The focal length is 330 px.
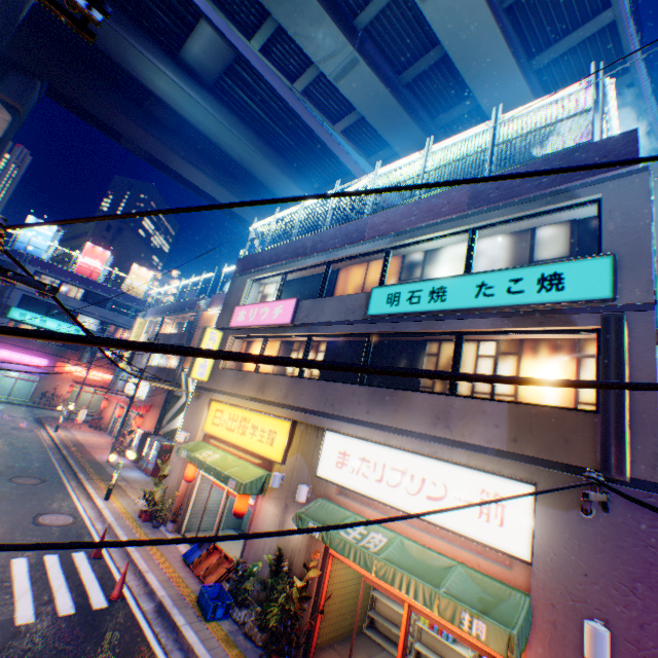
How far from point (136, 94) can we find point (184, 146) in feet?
15.1

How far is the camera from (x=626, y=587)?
15.9ft

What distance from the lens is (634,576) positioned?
4.82 metres

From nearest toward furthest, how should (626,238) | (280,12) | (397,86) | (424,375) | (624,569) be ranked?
1. (424,375)
2. (624,569)
3. (626,238)
4. (280,12)
5. (397,86)

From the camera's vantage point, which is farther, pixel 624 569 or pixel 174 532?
pixel 174 532

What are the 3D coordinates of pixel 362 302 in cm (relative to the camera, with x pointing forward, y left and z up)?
(1055, -107, 84)

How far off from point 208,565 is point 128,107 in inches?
1235

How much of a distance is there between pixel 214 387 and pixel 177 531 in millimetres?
5883

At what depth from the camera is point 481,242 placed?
9156 millimetres

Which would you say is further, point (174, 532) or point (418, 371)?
point (174, 532)

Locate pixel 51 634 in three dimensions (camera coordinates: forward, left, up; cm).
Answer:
(723, 609, -672)

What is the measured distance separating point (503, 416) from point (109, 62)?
3248 cm

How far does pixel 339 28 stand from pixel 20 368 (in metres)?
44.3

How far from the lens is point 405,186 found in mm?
2297

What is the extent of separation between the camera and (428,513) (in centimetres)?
310

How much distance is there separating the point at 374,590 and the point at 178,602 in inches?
223

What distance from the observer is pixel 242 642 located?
8.09 m

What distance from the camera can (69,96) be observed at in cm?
2492

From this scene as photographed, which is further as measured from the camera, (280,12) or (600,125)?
(280,12)

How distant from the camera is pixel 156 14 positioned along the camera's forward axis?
1959cm

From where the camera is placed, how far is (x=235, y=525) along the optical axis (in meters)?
15.2

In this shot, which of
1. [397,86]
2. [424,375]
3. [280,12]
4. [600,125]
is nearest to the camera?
[424,375]

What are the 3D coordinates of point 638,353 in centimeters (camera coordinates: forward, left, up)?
(566, -534, -42)
